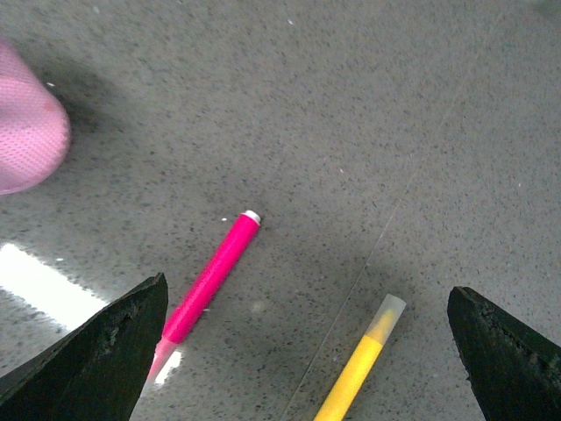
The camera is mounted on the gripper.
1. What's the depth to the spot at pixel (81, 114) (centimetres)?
23.4
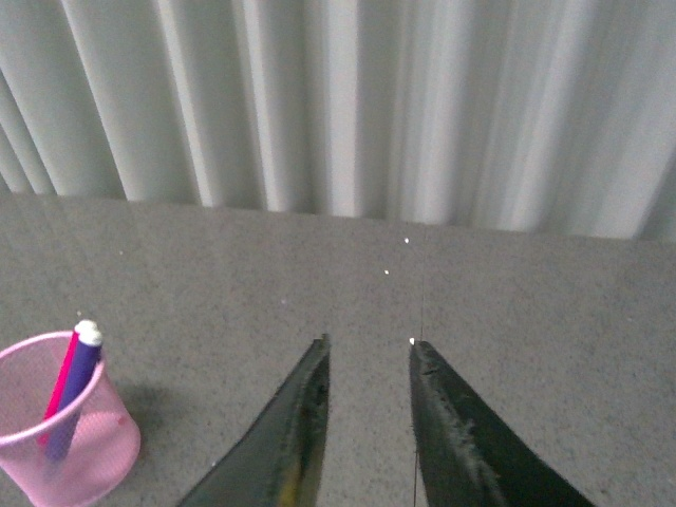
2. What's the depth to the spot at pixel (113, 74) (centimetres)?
58.8
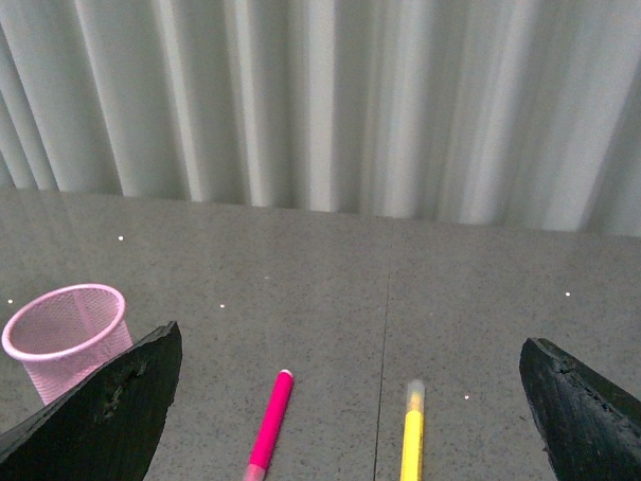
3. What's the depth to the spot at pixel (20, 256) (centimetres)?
59.3
